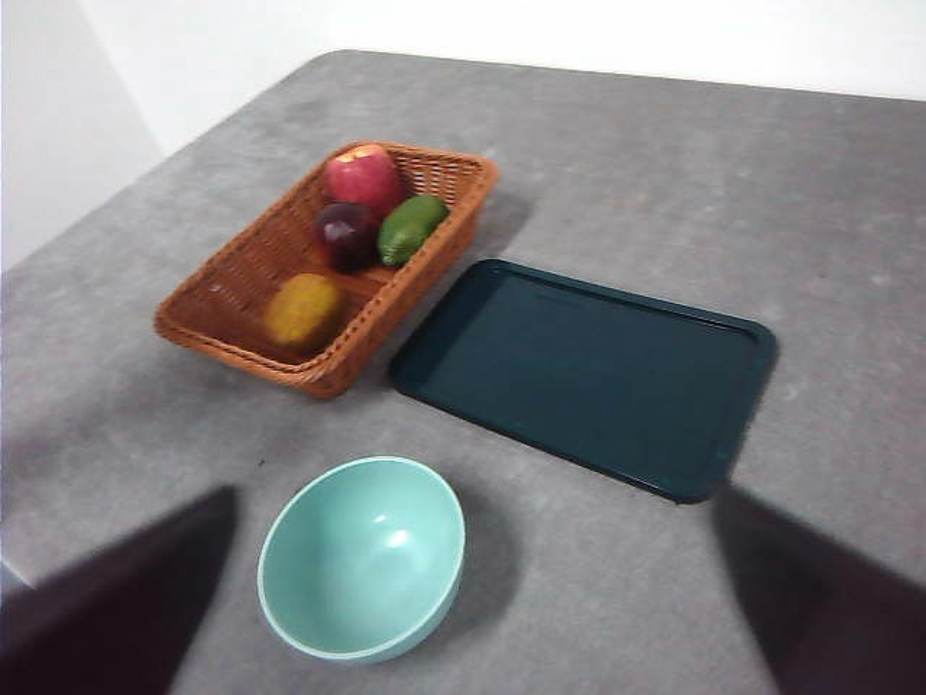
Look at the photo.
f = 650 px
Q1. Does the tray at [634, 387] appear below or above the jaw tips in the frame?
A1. The tray at [634, 387] appears above the jaw tips in the frame.

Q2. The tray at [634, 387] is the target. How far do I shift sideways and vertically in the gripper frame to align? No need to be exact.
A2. You'd move 12 centimetres right and 13 centimetres down.

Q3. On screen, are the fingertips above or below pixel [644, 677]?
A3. In the camera image, the fingertips are above pixel [644, 677].

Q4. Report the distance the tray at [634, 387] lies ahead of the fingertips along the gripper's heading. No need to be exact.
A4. Around 33 centimetres forward.

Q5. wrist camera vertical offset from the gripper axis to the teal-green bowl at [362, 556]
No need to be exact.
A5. That's 20 centimetres down, gripper frame.

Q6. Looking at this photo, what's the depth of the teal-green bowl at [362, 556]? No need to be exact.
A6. Estimated at 42 centimetres.

